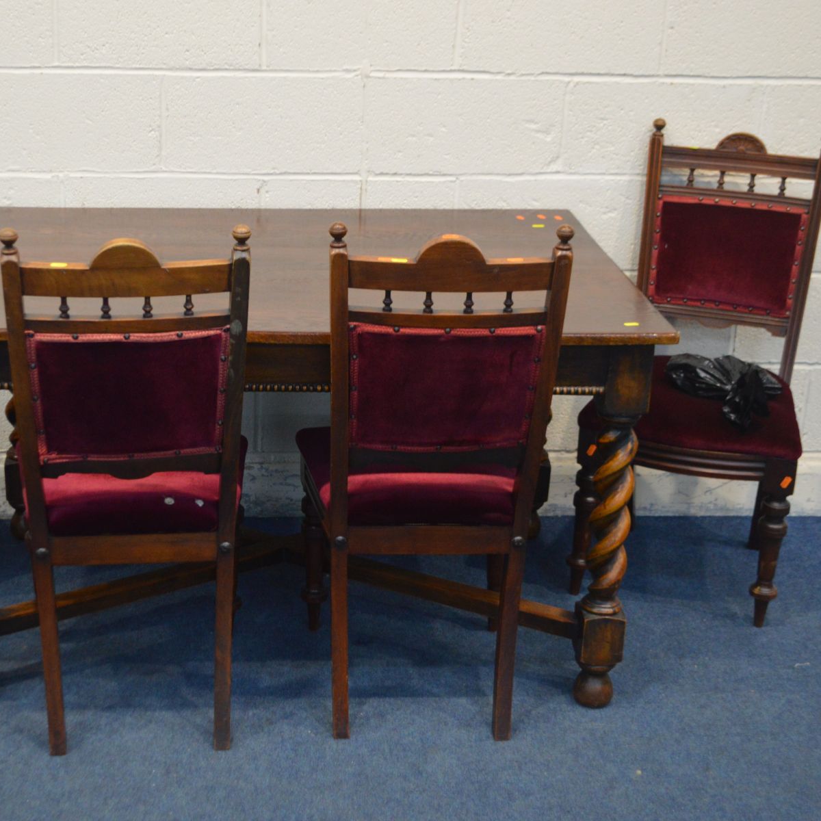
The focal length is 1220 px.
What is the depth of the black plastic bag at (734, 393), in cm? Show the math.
Edge pixels: (671, 356), (766, 417)
True size: about 25.4 cm
Size in pixels = sqrt((766 - 671)^2 + (417 - 356)^2) = 113 px
Depth = focal length * true size / size in pixels = 1220 * 25.4 / 113 = 274.2 cm
